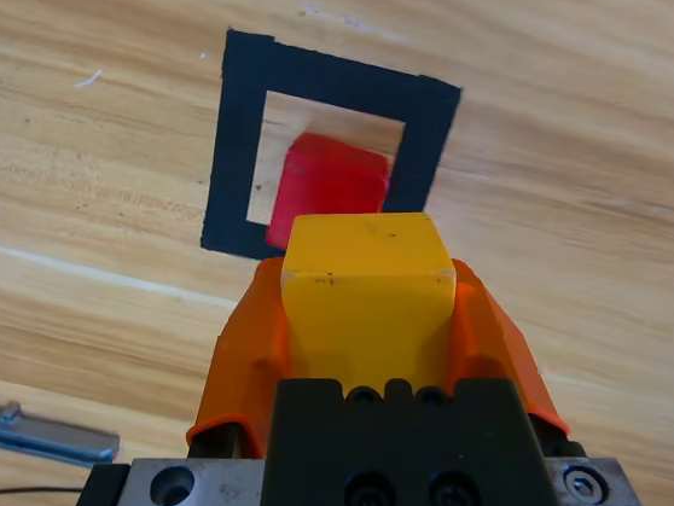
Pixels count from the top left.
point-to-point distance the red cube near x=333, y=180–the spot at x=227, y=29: 8.1 cm.
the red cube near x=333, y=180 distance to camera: 18.2 cm.
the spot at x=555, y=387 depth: 25.9 cm.
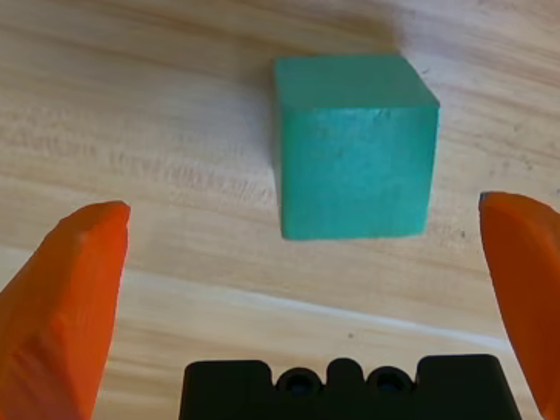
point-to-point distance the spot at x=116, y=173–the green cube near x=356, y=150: 8.6 cm.
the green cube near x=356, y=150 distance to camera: 15.6 cm.
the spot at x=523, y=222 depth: 12.0 cm.
